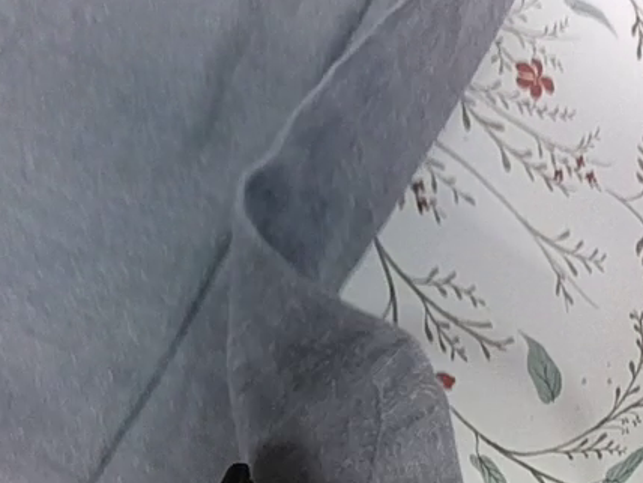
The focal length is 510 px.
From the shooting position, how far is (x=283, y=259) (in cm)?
14.1

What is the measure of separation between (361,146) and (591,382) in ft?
0.36

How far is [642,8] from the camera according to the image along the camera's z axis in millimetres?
156

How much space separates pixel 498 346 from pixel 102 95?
0.466 ft

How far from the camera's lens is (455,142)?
0.15 meters

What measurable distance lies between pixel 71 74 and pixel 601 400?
204 millimetres

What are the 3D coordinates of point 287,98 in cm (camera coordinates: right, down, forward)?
(-1.0, -4.1, 14.4)

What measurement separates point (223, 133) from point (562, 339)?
0.12m

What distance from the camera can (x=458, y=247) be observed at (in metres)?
0.15

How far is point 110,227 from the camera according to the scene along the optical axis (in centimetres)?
13.9

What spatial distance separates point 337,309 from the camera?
0.438 feet

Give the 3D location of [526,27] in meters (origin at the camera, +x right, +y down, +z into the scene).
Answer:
(0.069, -0.070, 0.151)

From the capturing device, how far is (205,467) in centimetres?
14.2

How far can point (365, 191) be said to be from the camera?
146mm

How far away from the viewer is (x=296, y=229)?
14.4 cm

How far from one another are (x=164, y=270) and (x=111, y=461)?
6.3cm

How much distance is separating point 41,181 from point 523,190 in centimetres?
14.8

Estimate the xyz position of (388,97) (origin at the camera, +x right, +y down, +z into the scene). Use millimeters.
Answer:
(20, -42, 147)
